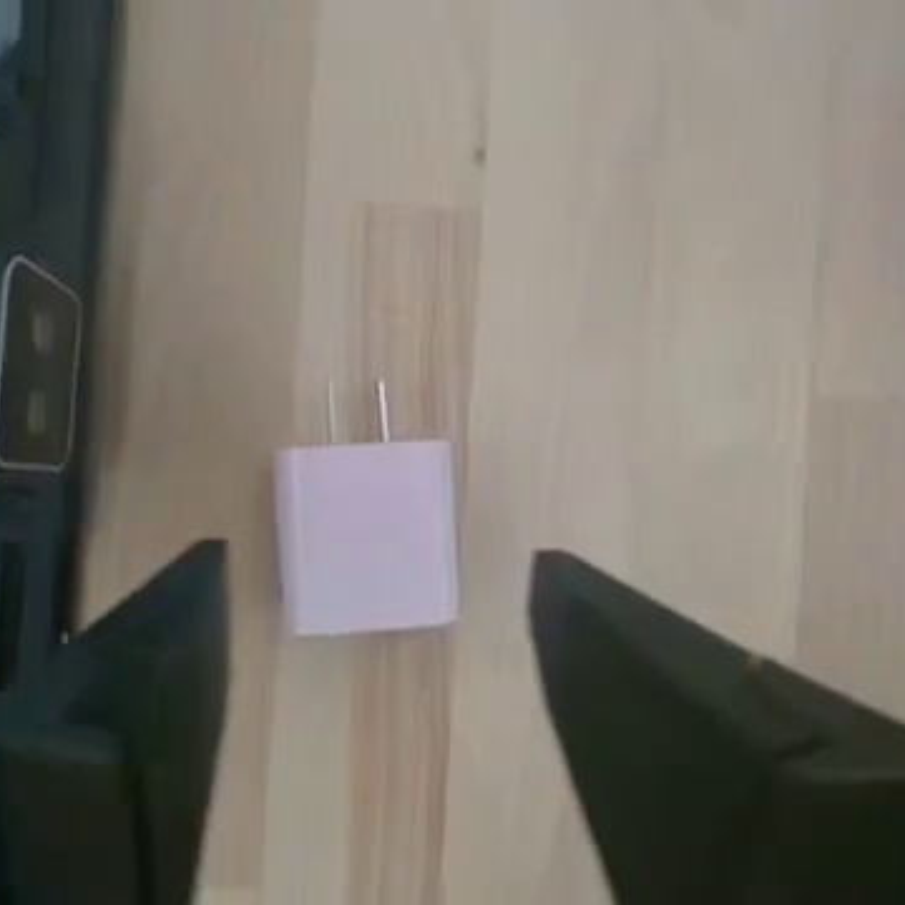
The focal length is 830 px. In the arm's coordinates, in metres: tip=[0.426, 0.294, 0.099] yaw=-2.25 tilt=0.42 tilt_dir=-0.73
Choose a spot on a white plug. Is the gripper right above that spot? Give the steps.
White plug: pixel (368, 534)
Where the gripper would land: (372, 558)
Gap right in the picture ≈ -0.002 m
Gap up in the picture ≈ 0.005 m
Picture right, in the arm's axes = (cos(yaw), sin(yaw)) = (cos(-2.25), sin(-2.25)) = (-0.628, -0.778)
Picture up, in the arm's axes = (-sin(yaw), cos(yaw)) = (0.778, -0.628)
Move = gap right * picture right + gap up * picture up = -0.002 * (-0.628, -0.778) + 0.005 * (0.778, -0.628) = (0.005, -0.002) m
Goal = tip + move = (0.426, 0.294) + (0.005, -0.002) = (0.431, 0.292) m
Distance to move = sqrt(0.005^2 + (-0.002)^2) = 0.005 m
Lined up (within 0.02 m)? 0.005 < 0.02, so yes
